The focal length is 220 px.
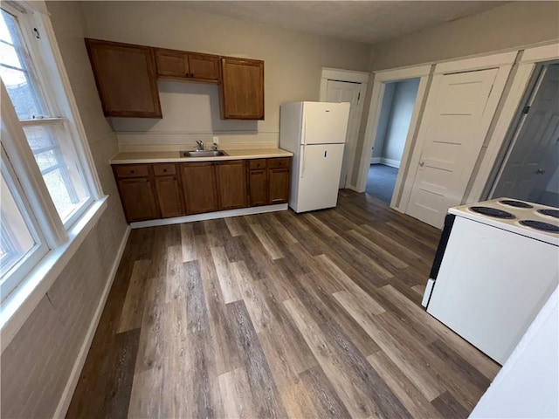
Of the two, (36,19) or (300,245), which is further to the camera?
(300,245)

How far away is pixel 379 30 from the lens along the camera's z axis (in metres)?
3.12

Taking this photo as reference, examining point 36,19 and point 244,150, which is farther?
point 244,150

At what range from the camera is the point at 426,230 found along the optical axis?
3072mm

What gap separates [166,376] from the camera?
50.3 inches

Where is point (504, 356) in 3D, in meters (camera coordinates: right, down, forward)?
(1.37, 0.90, 1.35)

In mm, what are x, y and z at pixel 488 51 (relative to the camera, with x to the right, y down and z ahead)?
(2278, -1717, 2404)

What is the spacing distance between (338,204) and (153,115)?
300cm

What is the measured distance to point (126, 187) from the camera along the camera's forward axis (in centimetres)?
260

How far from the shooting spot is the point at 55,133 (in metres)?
1.59

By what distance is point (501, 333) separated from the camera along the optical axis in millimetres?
1348

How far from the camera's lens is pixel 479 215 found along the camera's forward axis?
54.7 inches

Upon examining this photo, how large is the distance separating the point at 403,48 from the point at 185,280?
425 centimetres

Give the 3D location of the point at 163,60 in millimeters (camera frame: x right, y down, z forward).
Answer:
(-1331, -1713, 2539)

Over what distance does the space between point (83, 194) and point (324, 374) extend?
2.28 m

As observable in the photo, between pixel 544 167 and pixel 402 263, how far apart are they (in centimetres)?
255

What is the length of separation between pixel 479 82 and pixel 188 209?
3.80 metres

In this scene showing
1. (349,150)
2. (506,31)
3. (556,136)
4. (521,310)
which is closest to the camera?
(521,310)

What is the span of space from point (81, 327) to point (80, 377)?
0.89ft

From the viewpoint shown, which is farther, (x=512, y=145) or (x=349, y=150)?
(x=349, y=150)

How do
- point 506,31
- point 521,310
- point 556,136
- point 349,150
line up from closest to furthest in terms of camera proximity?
point 521,310 → point 506,31 → point 556,136 → point 349,150

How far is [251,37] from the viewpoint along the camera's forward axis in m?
3.04

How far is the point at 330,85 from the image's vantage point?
3.74m
